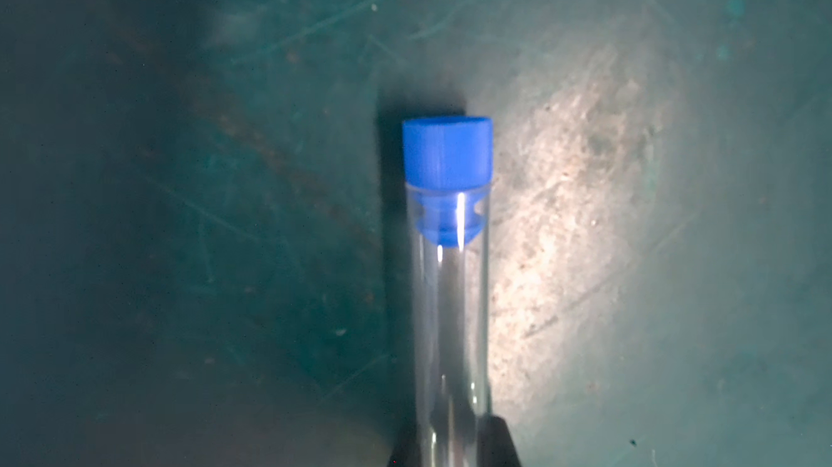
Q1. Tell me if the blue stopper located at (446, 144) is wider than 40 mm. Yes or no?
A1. no

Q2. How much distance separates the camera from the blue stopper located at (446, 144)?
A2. 0.071 m

